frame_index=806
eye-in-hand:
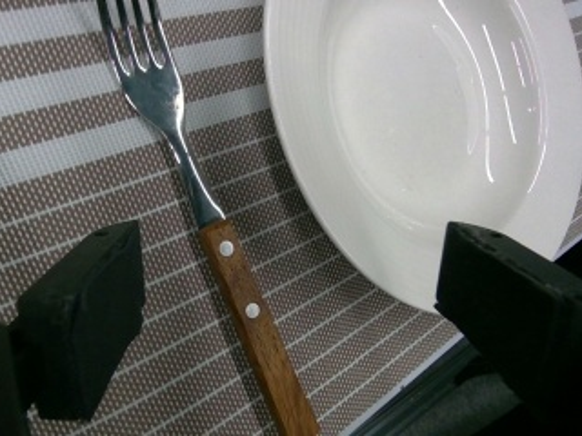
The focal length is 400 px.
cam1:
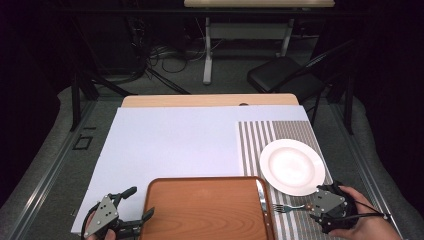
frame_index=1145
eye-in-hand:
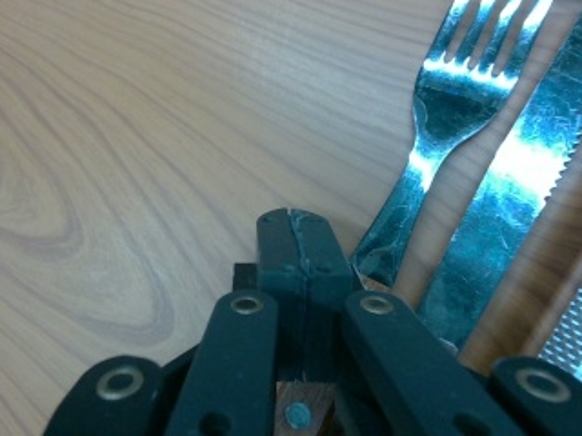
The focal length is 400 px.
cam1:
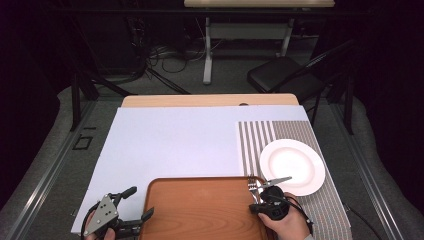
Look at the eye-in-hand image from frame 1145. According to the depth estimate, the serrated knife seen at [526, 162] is 10.4 cm from the camera.
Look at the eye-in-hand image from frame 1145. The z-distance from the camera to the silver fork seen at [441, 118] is 11.2 cm.
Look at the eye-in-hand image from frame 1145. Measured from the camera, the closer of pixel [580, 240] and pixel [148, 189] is pixel [580, 240].
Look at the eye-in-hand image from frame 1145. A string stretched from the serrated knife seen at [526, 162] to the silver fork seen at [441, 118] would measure 2.4 cm.
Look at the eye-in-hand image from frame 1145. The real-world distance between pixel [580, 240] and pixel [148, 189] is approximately 11.8 cm.
